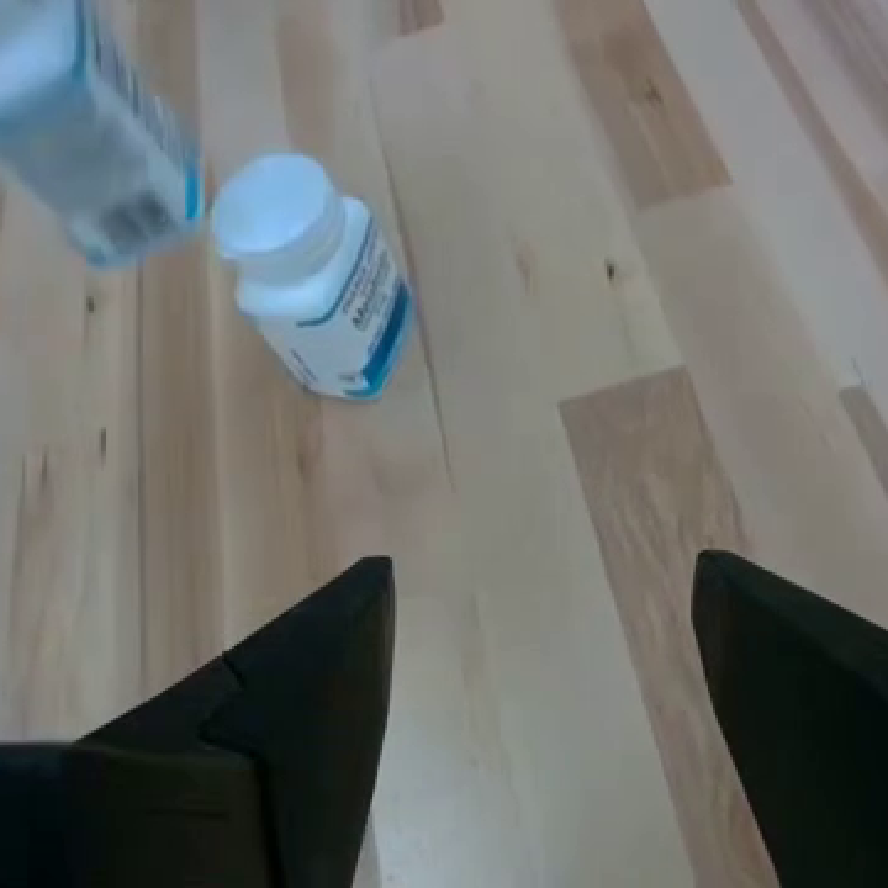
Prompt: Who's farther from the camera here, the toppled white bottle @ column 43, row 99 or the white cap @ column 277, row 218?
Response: white cap

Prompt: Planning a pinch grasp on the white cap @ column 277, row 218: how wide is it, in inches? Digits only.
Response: 1.5

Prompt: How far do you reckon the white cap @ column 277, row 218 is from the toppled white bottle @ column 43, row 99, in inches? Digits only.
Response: 2.8

